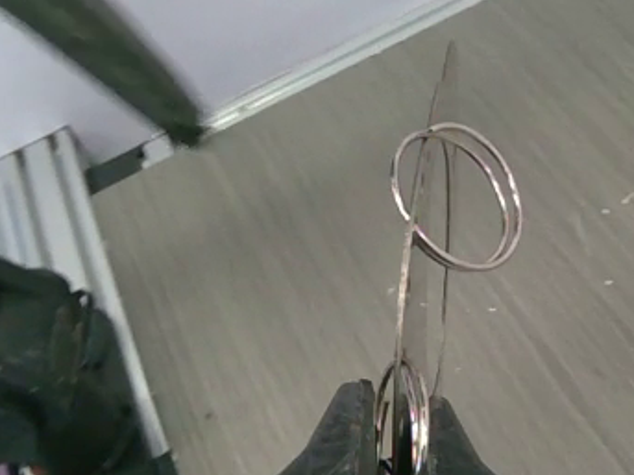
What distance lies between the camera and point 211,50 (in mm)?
721

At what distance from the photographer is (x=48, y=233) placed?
2.125ft

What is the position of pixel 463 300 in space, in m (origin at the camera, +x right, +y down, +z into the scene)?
(0.094, 0.040, 0.499)

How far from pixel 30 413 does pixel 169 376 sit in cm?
12.6

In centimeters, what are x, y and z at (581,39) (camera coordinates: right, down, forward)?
(20.4, -15.1, 60.8)

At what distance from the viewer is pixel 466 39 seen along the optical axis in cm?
64.7

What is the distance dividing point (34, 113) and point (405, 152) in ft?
1.058

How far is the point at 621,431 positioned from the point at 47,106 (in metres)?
0.532

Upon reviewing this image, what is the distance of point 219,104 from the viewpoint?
75.7 cm

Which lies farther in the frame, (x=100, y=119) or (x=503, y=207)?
(x=100, y=119)

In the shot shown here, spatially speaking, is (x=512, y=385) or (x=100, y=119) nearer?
(x=512, y=385)

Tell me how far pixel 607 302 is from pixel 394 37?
12.45 inches

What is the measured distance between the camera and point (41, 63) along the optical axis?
68.4 centimetres

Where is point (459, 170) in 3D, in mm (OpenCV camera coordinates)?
(102, -46, 566)

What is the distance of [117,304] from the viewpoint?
1.919 ft

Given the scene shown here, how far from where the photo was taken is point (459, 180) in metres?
0.561

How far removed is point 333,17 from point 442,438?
66.8 centimetres

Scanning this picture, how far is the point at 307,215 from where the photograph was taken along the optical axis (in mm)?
584

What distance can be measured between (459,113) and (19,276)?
1.079 ft

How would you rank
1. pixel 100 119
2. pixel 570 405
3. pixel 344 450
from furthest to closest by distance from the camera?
pixel 100 119 → pixel 570 405 → pixel 344 450

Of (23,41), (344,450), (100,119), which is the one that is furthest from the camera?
(100,119)

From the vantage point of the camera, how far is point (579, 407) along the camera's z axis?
432 millimetres

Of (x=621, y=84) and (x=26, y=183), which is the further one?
(x=26, y=183)
